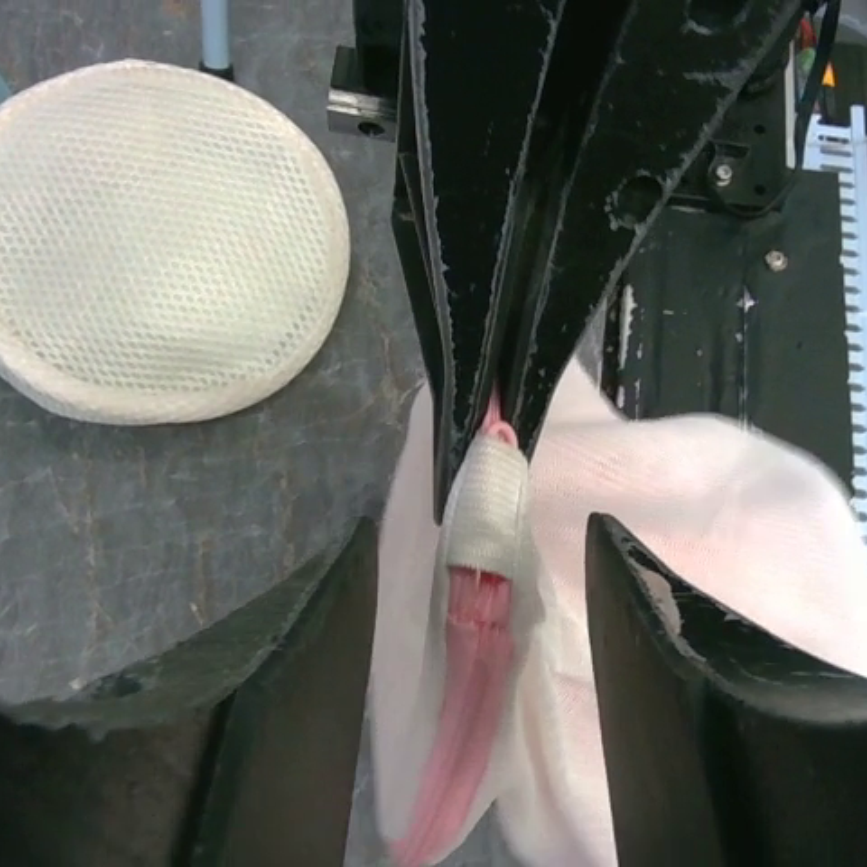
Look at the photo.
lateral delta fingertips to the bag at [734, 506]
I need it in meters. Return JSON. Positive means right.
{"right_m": 0.068}

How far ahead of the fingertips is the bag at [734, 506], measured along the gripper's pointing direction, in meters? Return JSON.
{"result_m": 0.039}

